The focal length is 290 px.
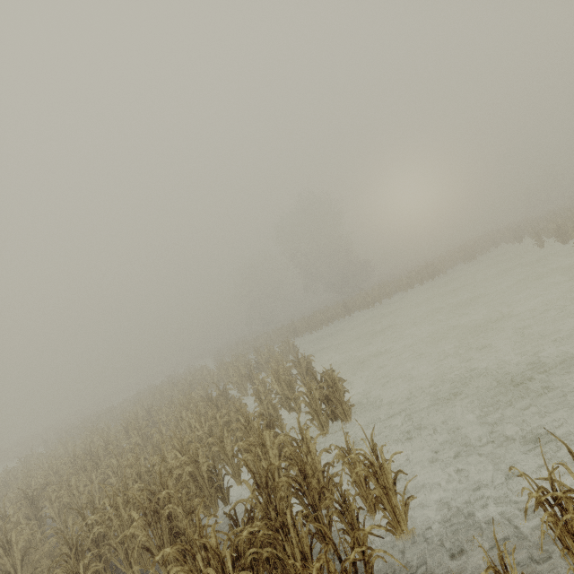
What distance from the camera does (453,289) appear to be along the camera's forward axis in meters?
22.1

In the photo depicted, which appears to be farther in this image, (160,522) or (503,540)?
(160,522)

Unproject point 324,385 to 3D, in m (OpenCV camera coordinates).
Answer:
(1.13, 2.99, 8.73)

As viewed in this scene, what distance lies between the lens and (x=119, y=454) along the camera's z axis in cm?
1303

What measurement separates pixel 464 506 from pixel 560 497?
2558 mm

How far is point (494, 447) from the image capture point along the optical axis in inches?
223

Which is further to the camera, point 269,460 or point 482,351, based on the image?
point 482,351

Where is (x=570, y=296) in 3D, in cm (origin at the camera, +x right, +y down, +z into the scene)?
(1131, 38, 1144)

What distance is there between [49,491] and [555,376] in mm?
15896

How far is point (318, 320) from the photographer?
97.9 ft

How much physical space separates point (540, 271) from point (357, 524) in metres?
18.9

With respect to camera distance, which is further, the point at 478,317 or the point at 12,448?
the point at 12,448

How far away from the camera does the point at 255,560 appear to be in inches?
173

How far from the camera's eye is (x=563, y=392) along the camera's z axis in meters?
6.39

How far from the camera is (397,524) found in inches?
178

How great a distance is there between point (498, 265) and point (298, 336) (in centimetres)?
1955

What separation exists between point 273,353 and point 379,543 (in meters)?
16.9

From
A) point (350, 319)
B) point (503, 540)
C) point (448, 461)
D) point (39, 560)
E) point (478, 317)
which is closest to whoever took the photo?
point (503, 540)

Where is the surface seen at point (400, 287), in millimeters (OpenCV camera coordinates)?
(12211, 48, 30891)

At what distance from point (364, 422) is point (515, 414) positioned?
3764mm

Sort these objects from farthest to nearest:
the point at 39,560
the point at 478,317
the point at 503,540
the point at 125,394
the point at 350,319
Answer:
the point at 125,394
the point at 350,319
the point at 478,317
the point at 39,560
the point at 503,540

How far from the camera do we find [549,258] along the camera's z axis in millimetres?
18641

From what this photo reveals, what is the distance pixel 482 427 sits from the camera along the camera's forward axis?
6.36 meters
